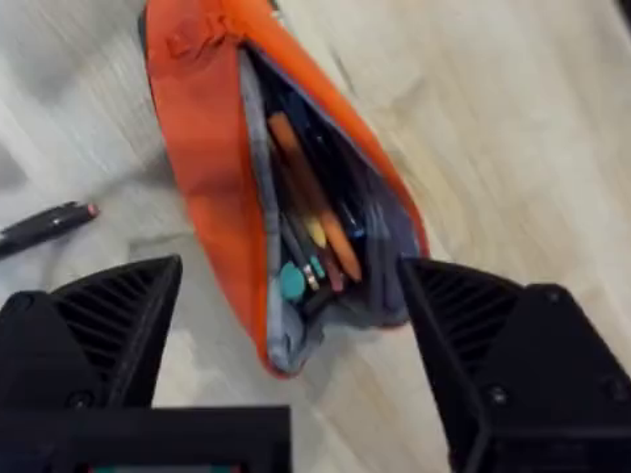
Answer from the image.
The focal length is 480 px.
From where the picture was taken, point (464, 248) is about 0.35 meters away.
From where the picture was taken, point (585, 452) is about 0.11 meters away.
From where the picture was taken, point (213, 394) is about 0.33 meters away.
